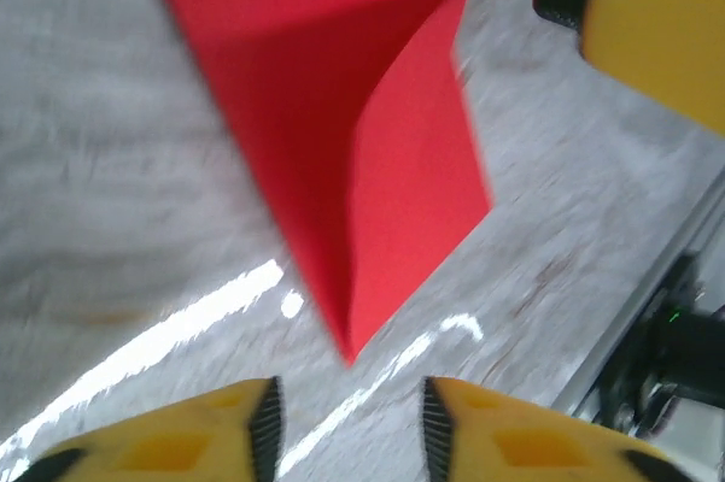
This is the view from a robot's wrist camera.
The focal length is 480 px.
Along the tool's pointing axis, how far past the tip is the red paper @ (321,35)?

7.3 cm.

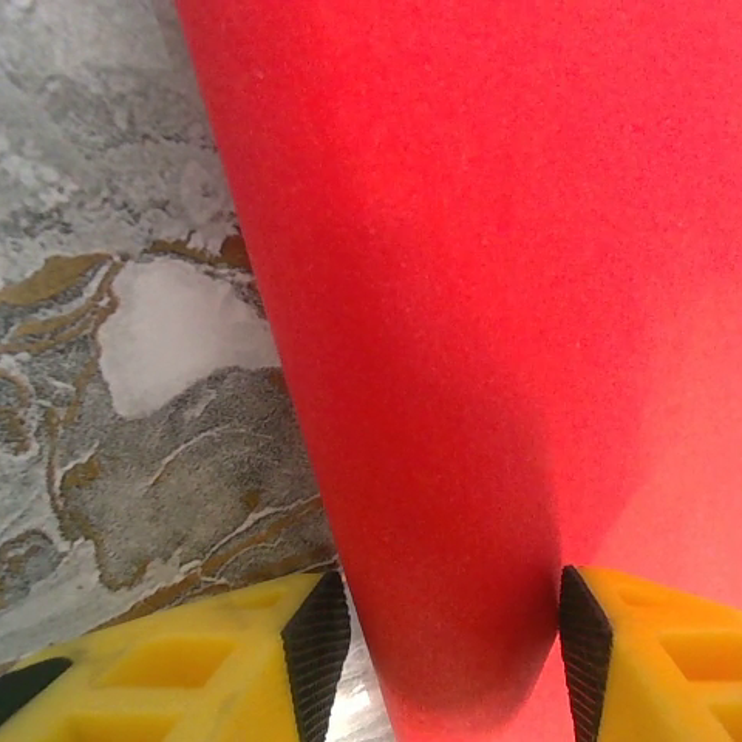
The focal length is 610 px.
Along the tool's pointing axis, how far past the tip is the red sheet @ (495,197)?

1.1 cm.

